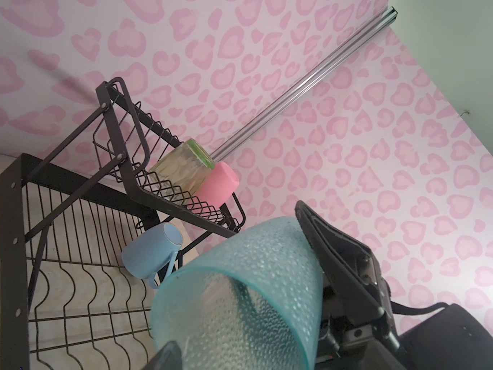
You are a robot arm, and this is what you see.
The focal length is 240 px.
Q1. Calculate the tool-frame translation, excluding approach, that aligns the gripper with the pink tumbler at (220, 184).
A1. left: 10.1 cm; down: 7.6 cm

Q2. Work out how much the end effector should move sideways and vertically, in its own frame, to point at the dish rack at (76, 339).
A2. left: 28.6 cm; down: 22.2 cm

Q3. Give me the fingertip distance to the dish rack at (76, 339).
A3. approximately 40.3 cm

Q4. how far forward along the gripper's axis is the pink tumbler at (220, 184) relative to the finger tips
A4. approximately 39.3 cm

